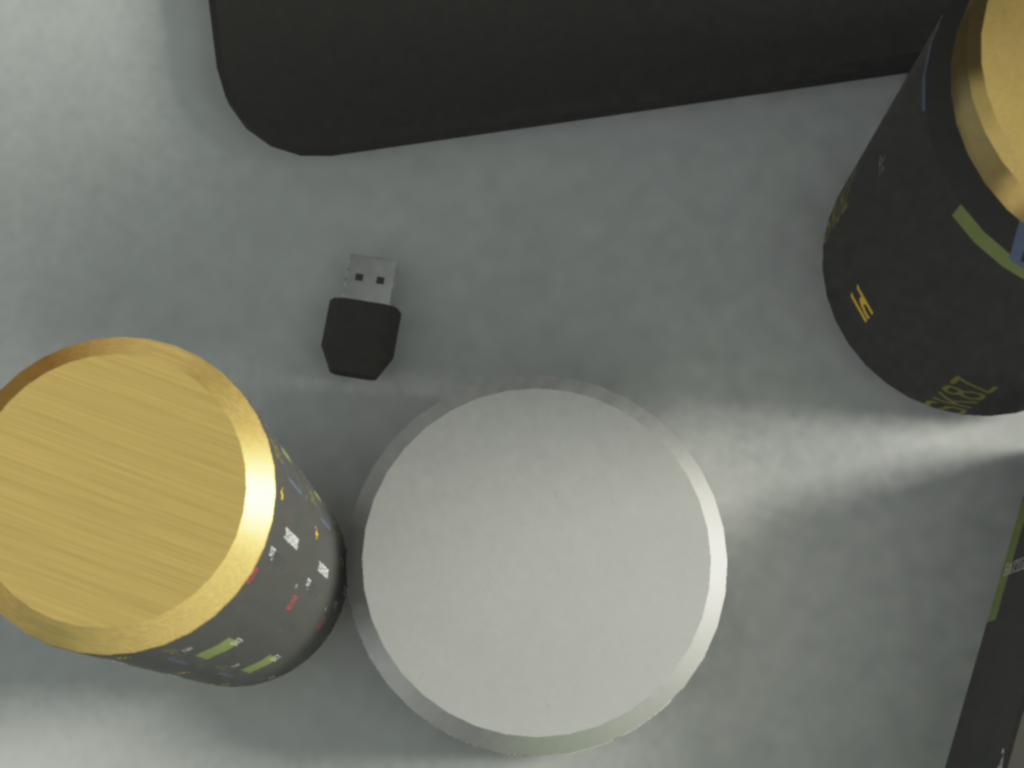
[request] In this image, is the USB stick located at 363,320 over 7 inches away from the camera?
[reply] yes
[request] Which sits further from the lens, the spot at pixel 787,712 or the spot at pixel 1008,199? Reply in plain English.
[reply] Depth comparison of the spot at pixel 1008,199 and the spot at pixel 787,712: the farther is the spot at pixel 787,712.
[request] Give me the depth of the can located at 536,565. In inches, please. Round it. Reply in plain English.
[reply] From the lens, the can located at 536,565 is about 14 inches away.
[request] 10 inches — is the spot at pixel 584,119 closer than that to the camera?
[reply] no
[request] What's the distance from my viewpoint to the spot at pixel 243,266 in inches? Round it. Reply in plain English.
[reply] The camera sees the spot at pixel 243,266 at a depth of 17 inches.
